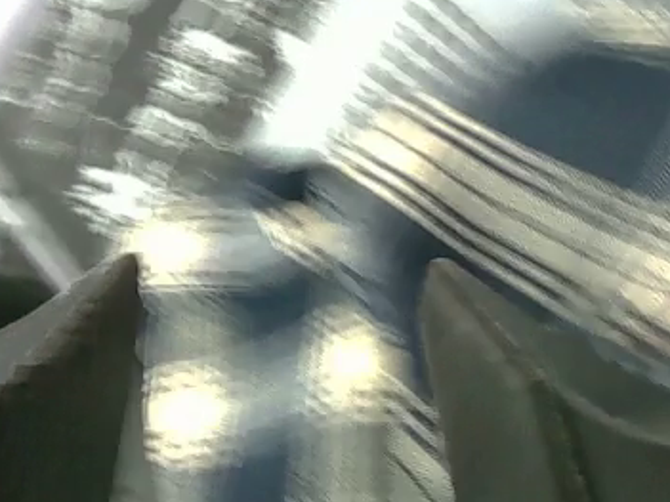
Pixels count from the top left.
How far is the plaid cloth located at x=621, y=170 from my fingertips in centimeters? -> 11.4 centimeters
